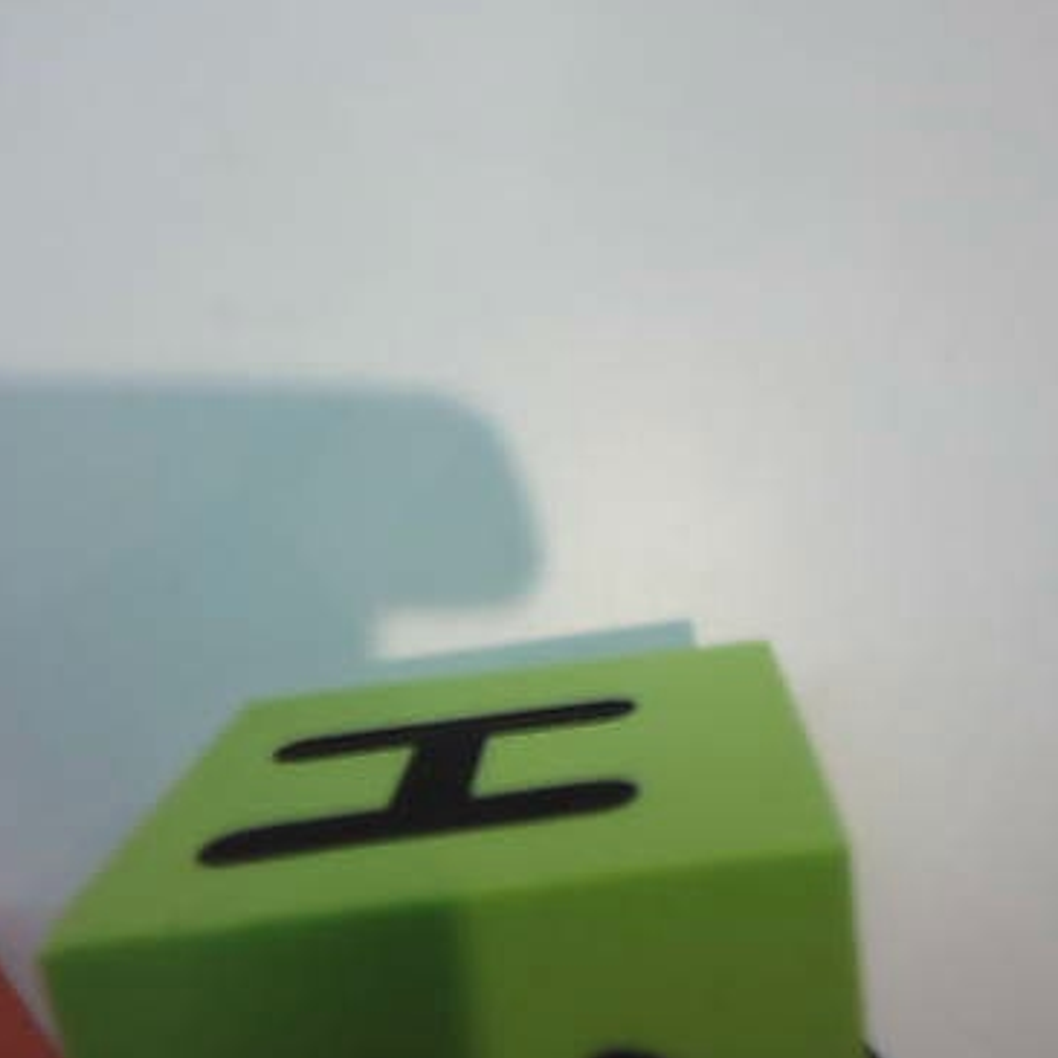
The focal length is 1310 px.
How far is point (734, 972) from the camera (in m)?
0.082
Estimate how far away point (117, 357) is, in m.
0.146
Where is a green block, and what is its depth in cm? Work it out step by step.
Position in the image: (500, 981)
Edge pixels: (56, 1003), (853, 937)
Apparent size = √((853 - 56)² + (1003 - 937)²) = 800 px
Real size ≈ 5.0 cm
Depth = focal length × real size / apparent size = 1310 × 5.0 / 800 = 8.2 cm
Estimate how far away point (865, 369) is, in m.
0.158
